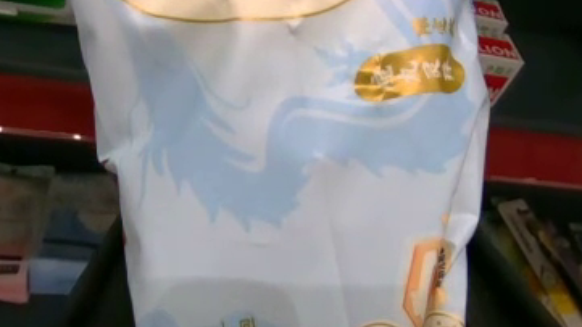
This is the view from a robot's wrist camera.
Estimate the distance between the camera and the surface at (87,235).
68.2 centimetres from the camera.
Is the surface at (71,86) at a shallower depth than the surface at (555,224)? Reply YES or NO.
YES
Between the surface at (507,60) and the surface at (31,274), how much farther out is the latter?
About 23.3 centimetres further away.
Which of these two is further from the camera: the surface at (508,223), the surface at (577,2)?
the surface at (508,223)
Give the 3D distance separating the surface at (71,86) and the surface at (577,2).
~47.7 centimetres
